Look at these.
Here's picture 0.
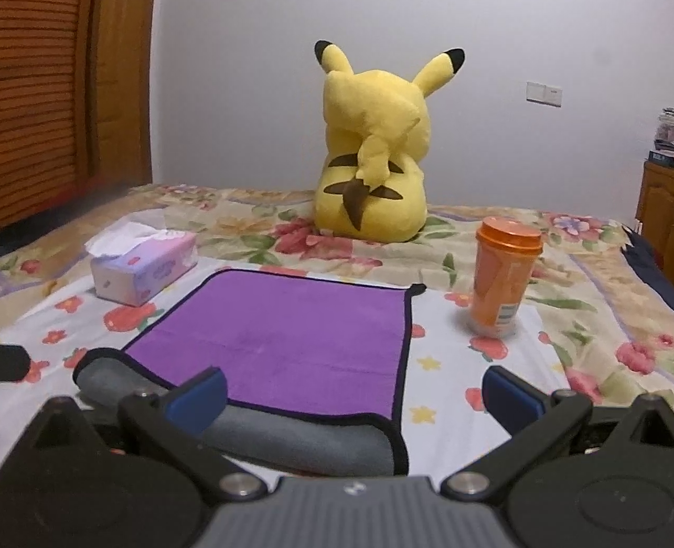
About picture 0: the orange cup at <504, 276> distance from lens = 400 millimeters
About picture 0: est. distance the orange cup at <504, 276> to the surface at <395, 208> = 366 millimeters
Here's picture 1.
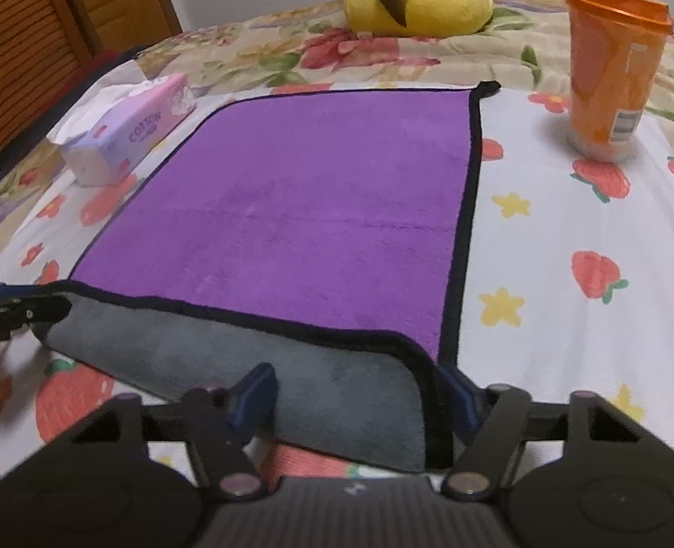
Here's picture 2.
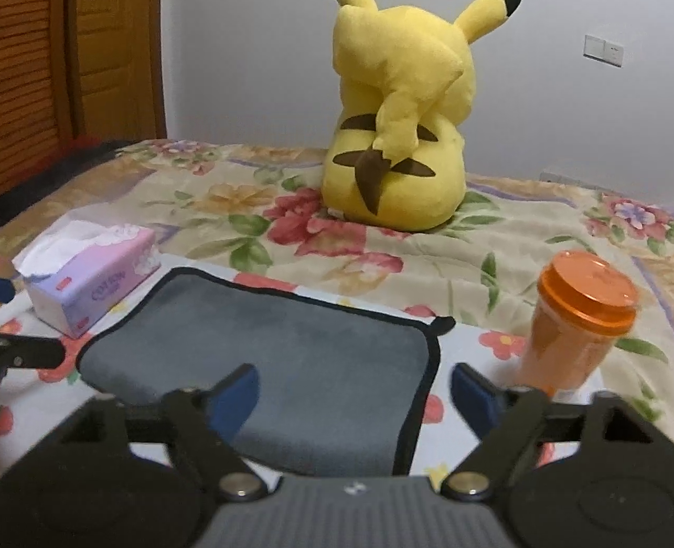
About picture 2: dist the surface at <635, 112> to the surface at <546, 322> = 1491 millimeters
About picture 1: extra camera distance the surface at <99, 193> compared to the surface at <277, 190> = 83 millimeters
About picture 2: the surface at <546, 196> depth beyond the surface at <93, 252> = 341 millimeters
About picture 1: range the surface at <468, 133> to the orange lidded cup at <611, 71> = 124 millimeters
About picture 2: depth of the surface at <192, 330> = 346 millimeters
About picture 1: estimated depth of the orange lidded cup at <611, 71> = 181 millimeters
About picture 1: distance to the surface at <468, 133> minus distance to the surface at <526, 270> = 85 millimeters
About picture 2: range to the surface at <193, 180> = 753 millimeters
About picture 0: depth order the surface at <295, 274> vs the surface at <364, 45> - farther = the surface at <364, 45>
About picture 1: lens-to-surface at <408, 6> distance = 445 millimeters
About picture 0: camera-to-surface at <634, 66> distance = 1204 millimeters
